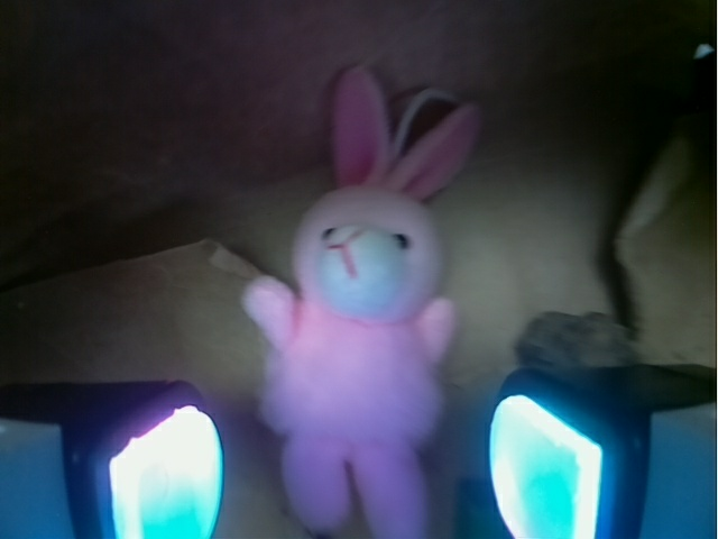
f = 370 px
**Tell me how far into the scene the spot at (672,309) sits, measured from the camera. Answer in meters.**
0.100

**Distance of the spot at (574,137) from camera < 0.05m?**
No

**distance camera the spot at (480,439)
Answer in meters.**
0.103

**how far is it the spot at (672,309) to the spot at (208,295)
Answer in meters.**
0.134

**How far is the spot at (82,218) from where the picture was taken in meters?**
0.097

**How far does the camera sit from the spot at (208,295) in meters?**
0.103

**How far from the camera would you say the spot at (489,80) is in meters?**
0.100

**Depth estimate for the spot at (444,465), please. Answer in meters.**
0.103

